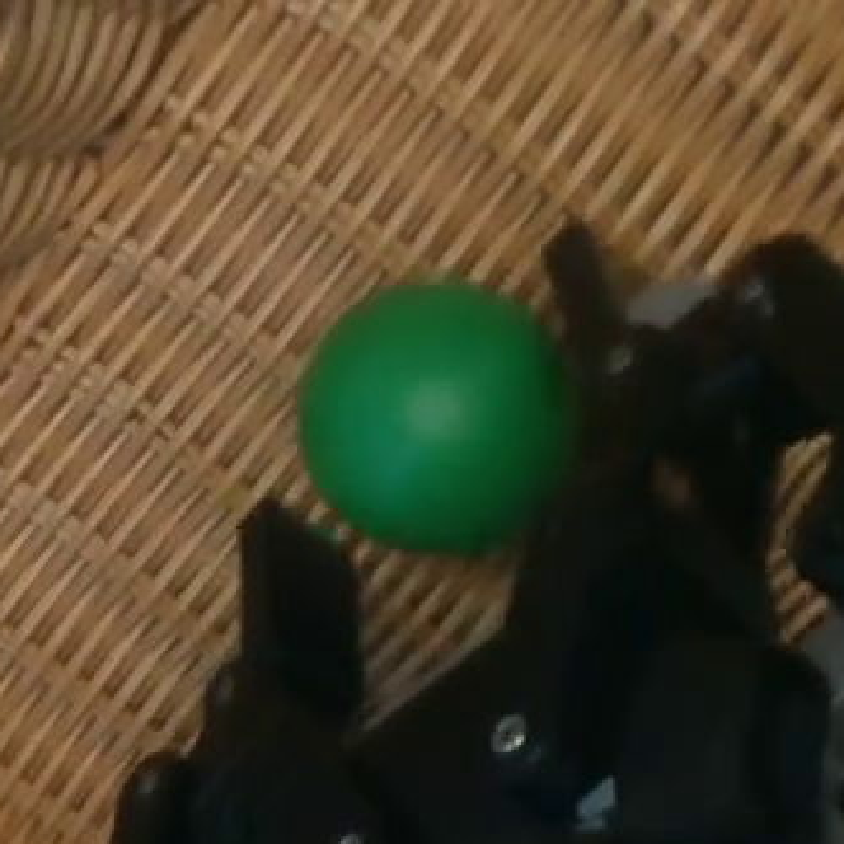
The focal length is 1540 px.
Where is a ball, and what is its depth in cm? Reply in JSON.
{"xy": [435, 415], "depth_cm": 23.3}
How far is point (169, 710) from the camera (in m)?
0.298
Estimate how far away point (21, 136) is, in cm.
22.8
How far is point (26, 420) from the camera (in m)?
0.274
